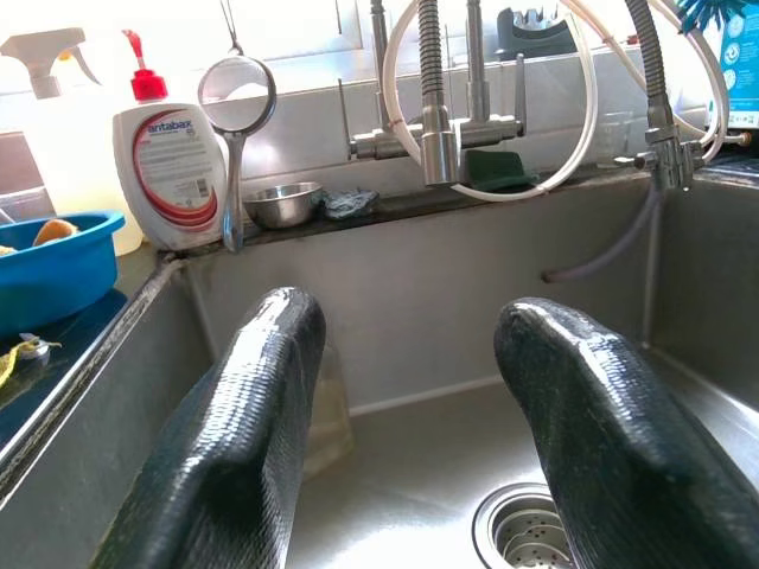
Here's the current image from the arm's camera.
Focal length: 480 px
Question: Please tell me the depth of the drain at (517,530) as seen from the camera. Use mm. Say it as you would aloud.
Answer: four hundred twenty-two millimetres

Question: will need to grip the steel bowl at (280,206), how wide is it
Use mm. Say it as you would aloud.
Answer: seventy-four millimetres

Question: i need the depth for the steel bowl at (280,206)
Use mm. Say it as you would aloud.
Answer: four hundred eighty-two millimetres

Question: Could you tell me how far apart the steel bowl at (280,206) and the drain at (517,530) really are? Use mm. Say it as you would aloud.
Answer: three hundred seventy-six millimetres

